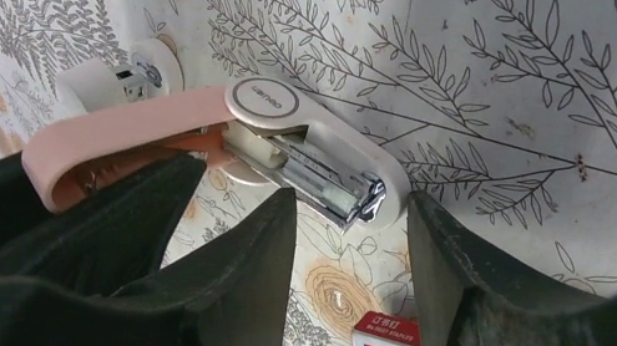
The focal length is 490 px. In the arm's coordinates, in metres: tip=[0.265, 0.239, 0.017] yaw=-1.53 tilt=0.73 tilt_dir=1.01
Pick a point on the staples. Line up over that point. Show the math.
Staples: at (323, 178)
Going straight down, the gripper lands at: (351, 200)
Offset right in the picture: about -0.007 m
Offset up in the picture: about 0.008 m
Picture right, in the arm's axes = (cos(yaw), sin(yaw)) = (cos(-1.53), sin(-1.53)) = (0.041, -0.999)
Picture up, in the arm's axes = (-sin(yaw), cos(yaw)) = (0.999, 0.041)
Move = offset right * picture right + offset up * picture up = -0.007 * (0.041, -0.999) + 0.008 * (0.999, 0.041) = (0.008, 0.007) m
New position = tip + move = (0.265, 0.239) + (0.008, 0.007) = (0.273, 0.246) m
Distance to move = sqrt(0.008^2 + 0.007^2) = 0.011 m
Lined up already (within 0.02 m)? 0.011 < 0.02, so yes
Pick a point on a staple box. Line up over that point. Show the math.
Staple box: at (389, 342)
Going straight down, the gripper lands at: (351, 200)
Offset right in the picture: about 0.018 m
Offset up in the picture: about -0.047 m
Picture right, in the arm's axes = (cos(yaw), sin(yaw)) = (cos(-1.53), sin(-1.53)) = (0.041, -0.999)
Picture up, in the arm's axes = (-sin(yaw), cos(yaw)) = (0.999, 0.041)
Move = offset right * picture right + offset up * picture up = 0.018 * (0.041, -0.999) + (-0.047) * (0.999, 0.041) = (-0.046, -0.020) m
New position = tip + move = (0.265, 0.239) + (-0.046, -0.020) = (0.219, 0.219) m
Distance to move = sqrt((-0.046)^2 + (-0.020)^2) = 0.050 m
Lined up already (within 0.02 m)? 0.050 >= 0.02, so no
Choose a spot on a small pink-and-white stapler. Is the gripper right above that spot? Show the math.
Small pink-and-white stapler: at (249, 116)
Going straight down, the gripper lands at: (351, 200)
Offset right in the picture: about -0.028 m
Offset up in the picture: about 0.026 m
Picture right, in the arm's axes = (cos(yaw), sin(yaw)) = (cos(-1.53), sin(-1.53)) = (0.041, -0.999)
Picture up, in the arm's axes = (-sin(yaw), cos(yaw)) = (0.999, 0.041)
Move = offset right * picture right + offset up * picture up = -0.028 * (0.041, -0.999) + 0.026 * (0.999, 0.041) = (0.025, 0.029) m
New position = tip + move = (0.265, 0.239) + (0.025, 0.029) = (0.290, 0.268) m
Distance to move = sqrt(0.025^2 + 0.029^2) = 0.038 m
Lined up (within 0.02 m)? 0.038 >= 0.02, so no
